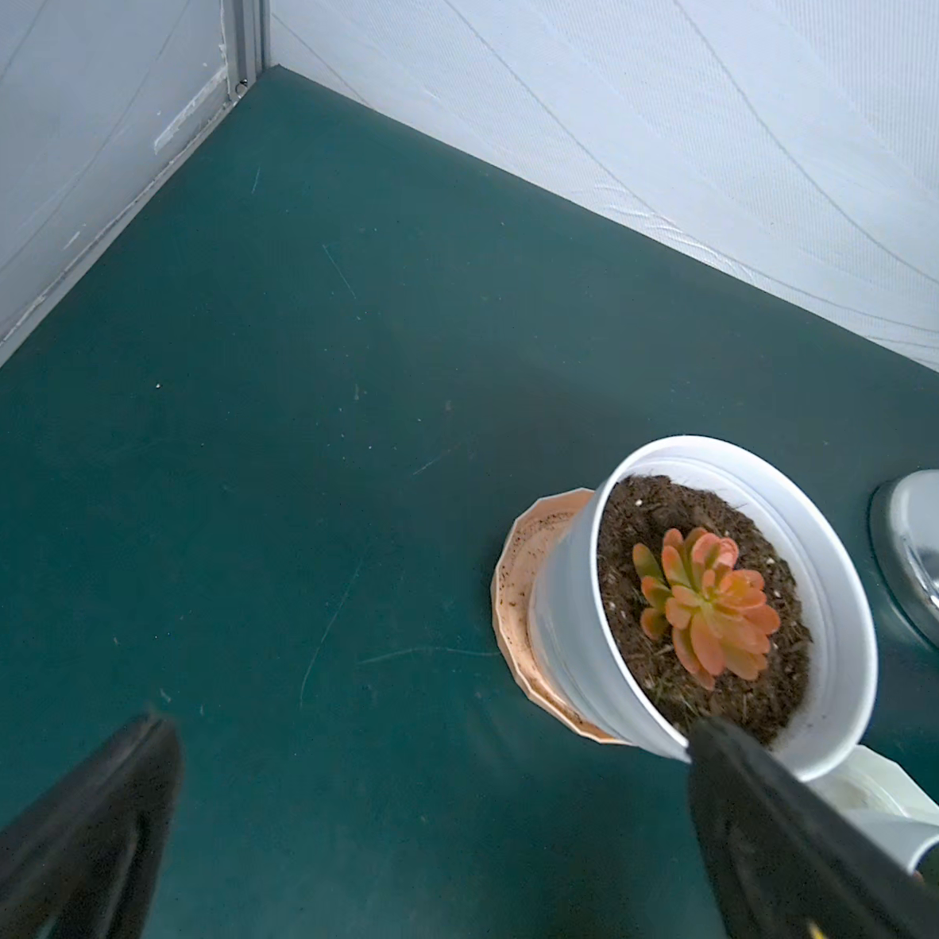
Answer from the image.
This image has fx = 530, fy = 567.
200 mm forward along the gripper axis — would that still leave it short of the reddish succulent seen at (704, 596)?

no

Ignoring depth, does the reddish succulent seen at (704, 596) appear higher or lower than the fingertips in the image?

higher

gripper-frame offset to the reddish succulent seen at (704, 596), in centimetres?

10.9 cm right; 5.9 cm down; 10.5 cm forward

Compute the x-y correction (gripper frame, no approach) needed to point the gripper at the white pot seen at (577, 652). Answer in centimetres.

5.8 cm right; 7.8 cm down

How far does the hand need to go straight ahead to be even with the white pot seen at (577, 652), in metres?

about 0.096 m

